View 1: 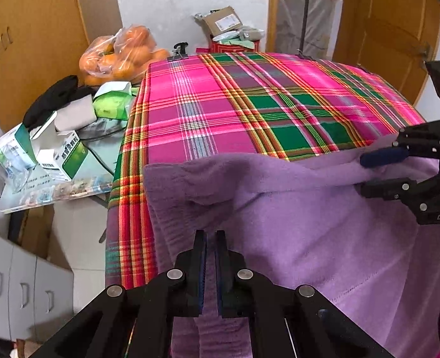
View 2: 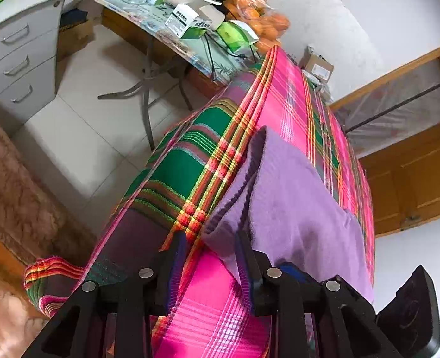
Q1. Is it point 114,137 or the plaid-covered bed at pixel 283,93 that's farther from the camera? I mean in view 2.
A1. Point 114,137.

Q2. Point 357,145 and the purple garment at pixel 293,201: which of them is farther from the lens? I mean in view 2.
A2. Point 357,145.

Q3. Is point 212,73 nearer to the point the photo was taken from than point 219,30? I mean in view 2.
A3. Yes.

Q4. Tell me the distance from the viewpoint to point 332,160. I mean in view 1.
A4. 181 millimeters.

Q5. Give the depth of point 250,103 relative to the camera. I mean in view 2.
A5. 247 millimeters.

